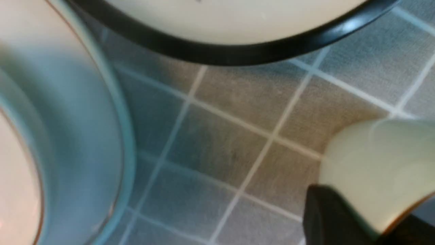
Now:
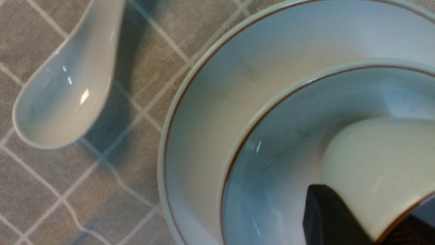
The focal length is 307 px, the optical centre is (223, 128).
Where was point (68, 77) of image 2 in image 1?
out of view
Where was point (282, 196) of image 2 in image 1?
out of view
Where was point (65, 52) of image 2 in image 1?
out of view
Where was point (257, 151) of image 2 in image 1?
out of view
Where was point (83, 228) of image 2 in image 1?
out of view
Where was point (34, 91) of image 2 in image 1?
out of view
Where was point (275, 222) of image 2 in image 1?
out of view
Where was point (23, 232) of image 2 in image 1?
out of view
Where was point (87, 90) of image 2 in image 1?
out of view
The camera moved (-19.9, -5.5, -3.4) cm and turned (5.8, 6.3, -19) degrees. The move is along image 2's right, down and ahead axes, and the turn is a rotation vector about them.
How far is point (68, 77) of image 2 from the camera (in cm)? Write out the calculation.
Same point in image 1: out of view, so can't triangulate
Depth ≈ 16.9 cm
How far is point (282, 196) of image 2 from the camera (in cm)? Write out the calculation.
Same point in image 1: out of view, so can't triangulate
Depth ≈ 17.8 cm
